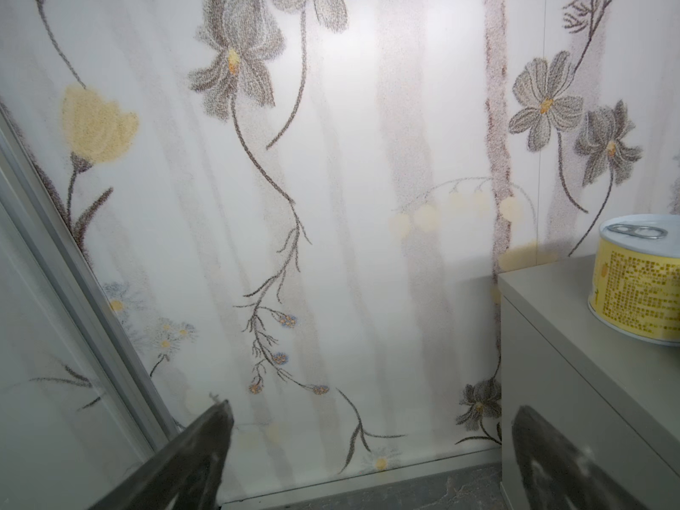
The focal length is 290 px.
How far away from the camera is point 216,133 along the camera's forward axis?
0.340 m

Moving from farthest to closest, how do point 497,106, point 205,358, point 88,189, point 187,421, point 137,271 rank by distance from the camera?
point 187,421, point 205,358, point 137,271, point 88,189, point 497,106

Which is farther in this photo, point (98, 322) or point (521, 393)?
point (98, 322)

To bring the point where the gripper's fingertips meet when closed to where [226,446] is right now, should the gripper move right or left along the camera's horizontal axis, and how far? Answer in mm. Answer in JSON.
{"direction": "left", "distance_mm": 46}

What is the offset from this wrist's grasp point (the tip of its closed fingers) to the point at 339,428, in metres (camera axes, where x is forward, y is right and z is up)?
(0.397, -0.008, -0.227)

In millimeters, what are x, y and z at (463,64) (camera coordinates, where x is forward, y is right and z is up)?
(312, 143, 205)

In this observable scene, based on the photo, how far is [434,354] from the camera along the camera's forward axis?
0.443 m

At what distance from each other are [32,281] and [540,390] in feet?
1.785

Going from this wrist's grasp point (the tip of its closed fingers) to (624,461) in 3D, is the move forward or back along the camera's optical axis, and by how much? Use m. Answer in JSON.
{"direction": "forward", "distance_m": 0.069}

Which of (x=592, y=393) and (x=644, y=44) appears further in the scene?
(x=644, y=44)

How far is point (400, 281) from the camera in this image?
0.404m

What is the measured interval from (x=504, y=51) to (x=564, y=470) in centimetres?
38.7

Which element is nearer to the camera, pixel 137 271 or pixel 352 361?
pixel 137 271

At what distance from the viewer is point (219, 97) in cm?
32.8

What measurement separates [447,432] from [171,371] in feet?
1.508

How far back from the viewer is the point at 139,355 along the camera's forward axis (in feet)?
1.438

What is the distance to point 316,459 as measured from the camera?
514 millimetres

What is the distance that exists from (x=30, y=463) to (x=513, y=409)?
0.526m

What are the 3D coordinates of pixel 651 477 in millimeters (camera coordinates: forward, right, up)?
(144, 177, -118)

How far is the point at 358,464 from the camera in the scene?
0.514 meters

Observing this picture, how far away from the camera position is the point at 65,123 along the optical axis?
0.337m

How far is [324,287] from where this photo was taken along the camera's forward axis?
407 millimetres

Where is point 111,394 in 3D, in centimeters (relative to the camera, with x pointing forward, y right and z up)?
(41.6, -30.1, -17.3)

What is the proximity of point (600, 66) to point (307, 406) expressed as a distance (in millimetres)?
596

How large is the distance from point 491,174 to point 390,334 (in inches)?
10.07

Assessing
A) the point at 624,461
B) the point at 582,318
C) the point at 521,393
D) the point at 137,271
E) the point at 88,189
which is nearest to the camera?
the point at 624,461

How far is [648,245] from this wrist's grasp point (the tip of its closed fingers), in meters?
0.213
